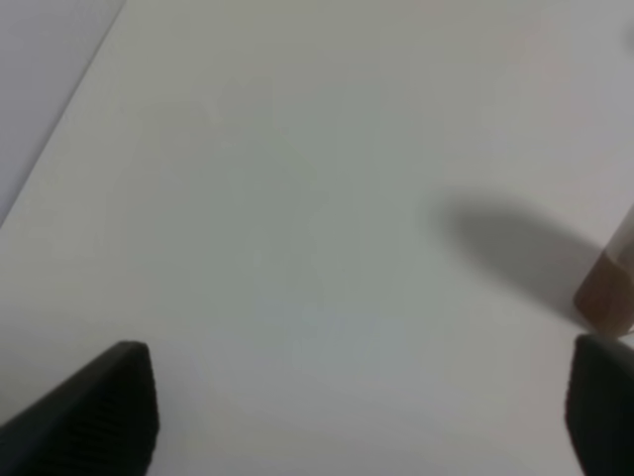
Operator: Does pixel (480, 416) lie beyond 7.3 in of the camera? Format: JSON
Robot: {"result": true}
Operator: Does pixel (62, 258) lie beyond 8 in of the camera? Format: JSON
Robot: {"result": true}
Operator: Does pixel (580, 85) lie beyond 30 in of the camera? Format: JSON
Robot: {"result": false}
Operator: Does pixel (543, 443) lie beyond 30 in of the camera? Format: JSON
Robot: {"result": false}
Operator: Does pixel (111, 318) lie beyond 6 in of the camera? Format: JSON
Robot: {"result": true}
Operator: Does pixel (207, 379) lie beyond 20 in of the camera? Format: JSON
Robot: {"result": false}
